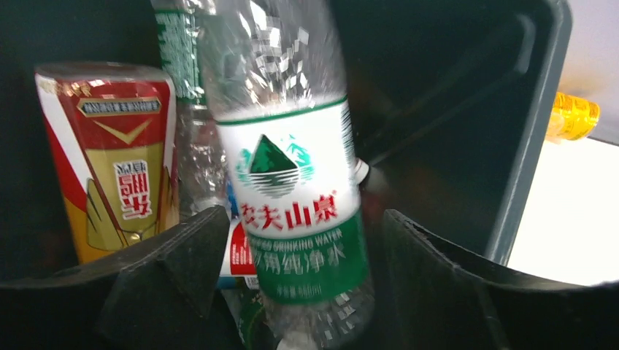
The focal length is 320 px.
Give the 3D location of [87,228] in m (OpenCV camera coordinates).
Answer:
(-0.133, 0.029, 0.185)

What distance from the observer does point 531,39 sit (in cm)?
17.8

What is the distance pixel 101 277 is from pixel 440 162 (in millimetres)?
211

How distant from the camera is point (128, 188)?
0.183 metres

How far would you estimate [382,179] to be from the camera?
33.0 centimetres

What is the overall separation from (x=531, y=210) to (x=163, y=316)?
1.981 ft

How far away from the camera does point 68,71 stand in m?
0.159

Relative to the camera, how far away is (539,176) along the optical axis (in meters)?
0.543

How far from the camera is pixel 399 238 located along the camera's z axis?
117 millimetres

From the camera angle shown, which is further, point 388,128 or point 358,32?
point 388,128

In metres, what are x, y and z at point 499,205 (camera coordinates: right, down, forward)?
(0.087, 0.013, 0.147)

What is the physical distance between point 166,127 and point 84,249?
0.296ft

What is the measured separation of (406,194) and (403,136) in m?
0.082

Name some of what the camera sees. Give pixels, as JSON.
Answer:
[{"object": "water bottle", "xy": [292, 189]}]

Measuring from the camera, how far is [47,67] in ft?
0.519

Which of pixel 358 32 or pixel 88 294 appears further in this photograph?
pixel 358 32

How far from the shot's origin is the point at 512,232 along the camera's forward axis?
0.144 meters

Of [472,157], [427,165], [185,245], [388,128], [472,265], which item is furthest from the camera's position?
[388,128]
